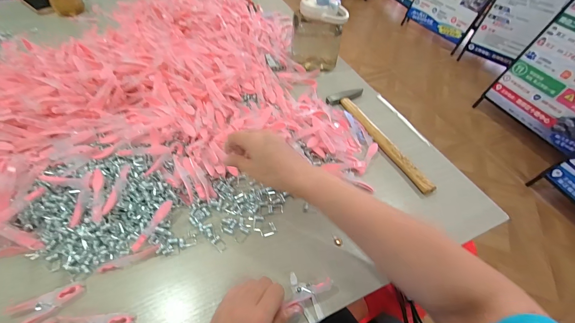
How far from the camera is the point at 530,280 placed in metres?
1.060

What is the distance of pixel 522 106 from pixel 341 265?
1.735 m

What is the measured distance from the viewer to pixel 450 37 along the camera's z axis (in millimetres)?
2106

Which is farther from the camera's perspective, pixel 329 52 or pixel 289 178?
pixel 329 52

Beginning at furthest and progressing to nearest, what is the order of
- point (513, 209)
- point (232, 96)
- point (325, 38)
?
point (513, 209), point (325, 38), point (232, 96)

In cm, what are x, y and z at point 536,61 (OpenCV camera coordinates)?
(136.2, -54.8, 145.5)

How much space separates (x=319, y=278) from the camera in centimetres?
35.0

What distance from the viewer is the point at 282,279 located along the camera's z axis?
349 millimetres

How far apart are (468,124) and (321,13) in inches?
57.18

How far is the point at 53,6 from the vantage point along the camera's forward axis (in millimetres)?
769

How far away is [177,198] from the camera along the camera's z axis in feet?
1.328

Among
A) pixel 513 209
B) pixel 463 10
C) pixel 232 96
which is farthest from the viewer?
pixel 463 10

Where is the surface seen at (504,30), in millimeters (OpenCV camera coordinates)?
(1499, -906, 1835)

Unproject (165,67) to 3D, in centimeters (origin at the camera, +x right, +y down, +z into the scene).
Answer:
(-25.4, -19.7, 55.4)

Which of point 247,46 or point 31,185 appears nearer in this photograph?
point 31,185

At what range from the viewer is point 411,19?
2.365 meters

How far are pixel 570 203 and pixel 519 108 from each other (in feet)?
1.891

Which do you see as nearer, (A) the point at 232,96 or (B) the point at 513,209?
(A) the point at 232,96

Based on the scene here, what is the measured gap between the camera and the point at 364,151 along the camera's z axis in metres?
0.487

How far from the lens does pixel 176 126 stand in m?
0.453

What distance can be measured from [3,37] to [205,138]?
680mm

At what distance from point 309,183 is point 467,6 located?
7.983ft

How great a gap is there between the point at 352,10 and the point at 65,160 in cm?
273.6
